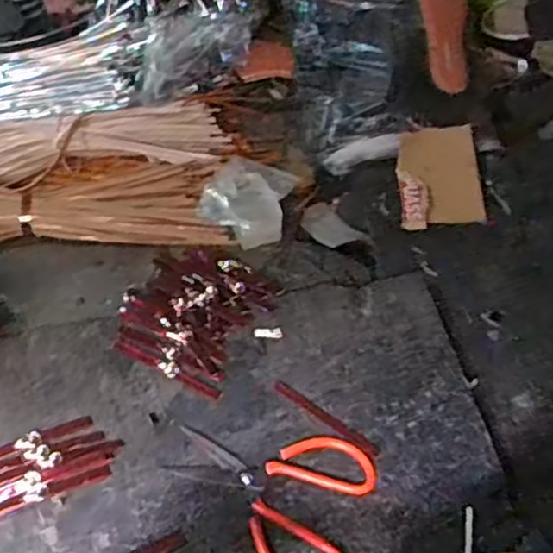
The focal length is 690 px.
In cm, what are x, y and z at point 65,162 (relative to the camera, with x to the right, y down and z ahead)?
(-30.7, -16.5, 98.6)

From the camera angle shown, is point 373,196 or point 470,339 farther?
point 373,196

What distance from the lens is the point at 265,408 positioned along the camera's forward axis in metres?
0.774

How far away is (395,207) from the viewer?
98.7 cm

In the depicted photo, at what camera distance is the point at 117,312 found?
83.0cm

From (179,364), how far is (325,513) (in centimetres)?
23.2

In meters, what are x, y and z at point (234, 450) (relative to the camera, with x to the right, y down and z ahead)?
(-0.046, 0.187, 0.746)

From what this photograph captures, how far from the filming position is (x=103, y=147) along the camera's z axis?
1.000 metres

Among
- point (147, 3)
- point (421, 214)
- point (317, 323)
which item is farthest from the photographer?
point (147, 3)

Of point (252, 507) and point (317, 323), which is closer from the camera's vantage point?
point (252, 507)

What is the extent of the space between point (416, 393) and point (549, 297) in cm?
27.2

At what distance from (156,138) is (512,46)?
2.028ft

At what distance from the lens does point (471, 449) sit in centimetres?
75.6

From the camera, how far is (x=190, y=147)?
1.029 metres

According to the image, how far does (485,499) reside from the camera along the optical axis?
2.403ft

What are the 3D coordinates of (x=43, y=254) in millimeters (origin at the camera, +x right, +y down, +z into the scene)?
(-320, -31, 935)

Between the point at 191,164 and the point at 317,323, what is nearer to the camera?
the point at 317,323

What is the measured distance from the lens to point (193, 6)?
1.065 meters

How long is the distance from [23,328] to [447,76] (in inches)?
26.91

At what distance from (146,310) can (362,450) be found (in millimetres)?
303

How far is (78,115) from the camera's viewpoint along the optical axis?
996mm

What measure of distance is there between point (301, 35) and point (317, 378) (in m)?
0.584

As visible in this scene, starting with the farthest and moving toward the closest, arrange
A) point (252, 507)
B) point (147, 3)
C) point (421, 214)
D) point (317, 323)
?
point (147, 3) > point (421, 214) > point (317, 323) > point (252, 507)
